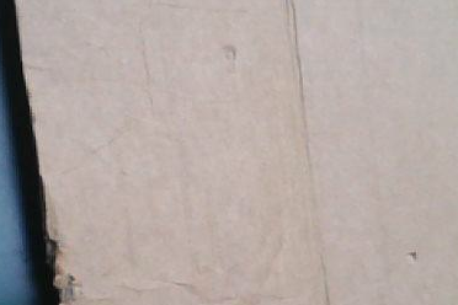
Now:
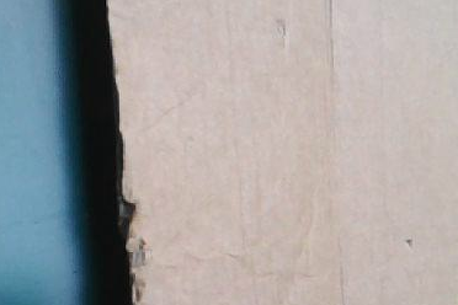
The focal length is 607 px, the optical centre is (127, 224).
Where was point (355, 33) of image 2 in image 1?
[323, 45]
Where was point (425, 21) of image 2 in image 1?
[418, 19]
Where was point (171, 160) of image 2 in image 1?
[104, 197]
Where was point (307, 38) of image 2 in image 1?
[260, 59]
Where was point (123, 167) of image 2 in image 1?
[46, 209]
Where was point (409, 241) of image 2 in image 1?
[413, 254]
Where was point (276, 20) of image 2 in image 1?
[220, 46]
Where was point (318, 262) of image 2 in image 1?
[289, 284]
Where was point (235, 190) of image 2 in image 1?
[181, 219]
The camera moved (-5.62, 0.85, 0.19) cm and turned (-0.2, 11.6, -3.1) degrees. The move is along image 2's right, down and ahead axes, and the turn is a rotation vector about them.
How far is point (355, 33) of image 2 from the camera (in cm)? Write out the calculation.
Same point in image 1: (323, 45)
Lens distortion: small
With the camera's turn undone = (323, 45) rotated by (0.2, -11.6, 3.1) degrees = (203, 58)
Disparity in x = 203 - 355 = -152 px
Pixels from centre = 203 - 127 = 76 px
Depth = (focal length · move right - pixels from centre · move ahead) / disparity = (607 · (-5.62) - 76 · 0.19) / (-152) = (-3411.34 - 14.44) / (-152) = -3425.78 / (-152) = 22.5 cm
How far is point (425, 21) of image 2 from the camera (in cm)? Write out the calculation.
Same point in image 1: (418, 19)
Lens distortion: small
With the camera's turn undone = (418, 19) rotated by (0.2, -11.6, 3.1) degrees = (288, 43)
Disparity in x = 288 - 425 = -137 px
Pixels from centre = 288 - 127 = 161 px
Depth = (focal length · move right - pixels from centre · move ahead) / disparity = (607 · (-5.62) - 161 · 0.19) / (-137) = (-3411.34 - 30.59) / (-137) = -3441.93 / (-137) = 25.1 cm
